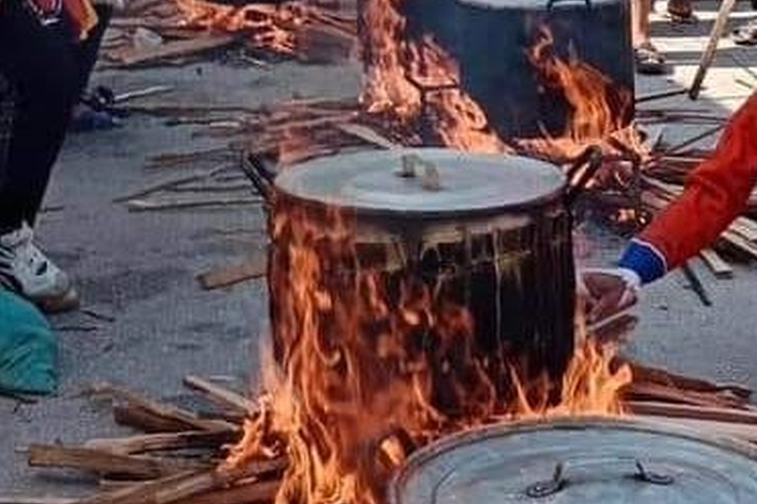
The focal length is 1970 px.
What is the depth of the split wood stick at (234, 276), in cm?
614.1
